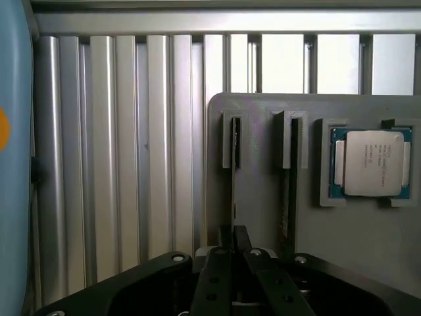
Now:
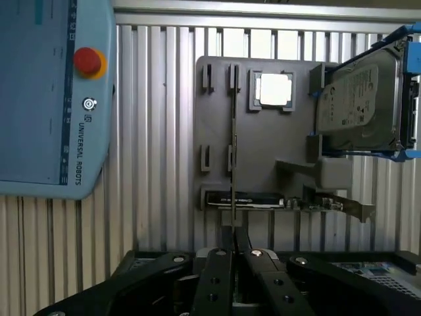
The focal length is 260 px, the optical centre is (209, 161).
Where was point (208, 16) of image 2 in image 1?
[230, 12]
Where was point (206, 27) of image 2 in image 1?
[226, 34]
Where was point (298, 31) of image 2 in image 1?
[416, 33]
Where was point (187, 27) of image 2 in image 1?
[189, 34]
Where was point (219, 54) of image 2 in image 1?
[252, 85]
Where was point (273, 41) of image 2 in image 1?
[361, 55]
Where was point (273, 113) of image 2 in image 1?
[367, 207]
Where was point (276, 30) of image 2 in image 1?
[370, 34]
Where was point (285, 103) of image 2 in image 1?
[397, 192]
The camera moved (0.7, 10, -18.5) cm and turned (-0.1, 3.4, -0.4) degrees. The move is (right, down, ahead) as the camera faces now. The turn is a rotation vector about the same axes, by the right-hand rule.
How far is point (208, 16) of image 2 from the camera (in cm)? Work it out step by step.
Same point in image 1: (230, 12)
Lens distortion: small
Corrected for the turn = (230, 12) rotated by (0.1, -3.4, 0.4) degrees = (216, 12)
Parallax in x = 216 - 208 = 8 px, too small to triangulate
Depth: about 36.6 cm
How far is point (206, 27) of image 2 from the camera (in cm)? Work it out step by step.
Same point in image 1: (226, 34)
Lens distortion: small
Corrected for the turn = (226, 34) rotated by (0.1, -3.4, 0.4) degrees = (211, 34)
Parallax in y = 34 - 27 = 7 px, too small to triangulate
Depth: about 36.6 cm
